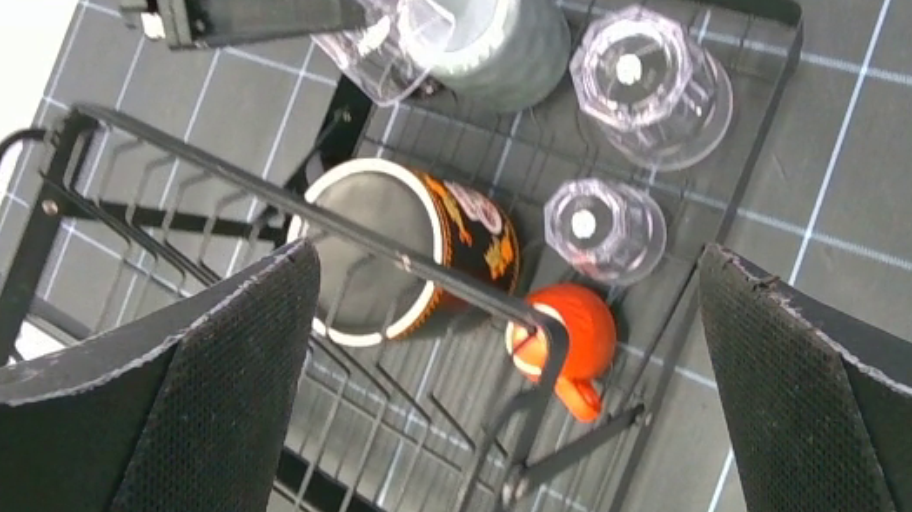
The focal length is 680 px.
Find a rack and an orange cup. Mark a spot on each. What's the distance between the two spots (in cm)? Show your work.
Rack: pixel (434, 469), depth ≈ 48.4 cm
Orange cup: pixel (573, 303), depth ≈ 40.3 cm
Offset in the image plane ≈ 16.3 cm
Depth offset = 48.4 - 40.3 = 8.1 cm
Total distance = √(offset in the image plane² + depth offset²) = √(16.3² + 8.1²) = 18.2 cm
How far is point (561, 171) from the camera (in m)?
0.485
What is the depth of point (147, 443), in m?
0.080
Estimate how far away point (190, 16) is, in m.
0.287
